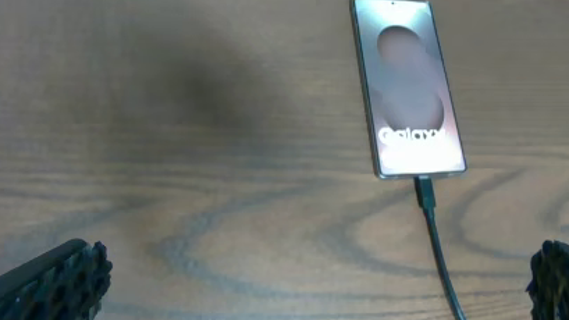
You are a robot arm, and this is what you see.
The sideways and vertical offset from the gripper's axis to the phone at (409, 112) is 73 millimeters right and 93 millimeters down.
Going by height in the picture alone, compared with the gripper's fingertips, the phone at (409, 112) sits higher.
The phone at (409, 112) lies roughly 286 millimeters from the fingertips.
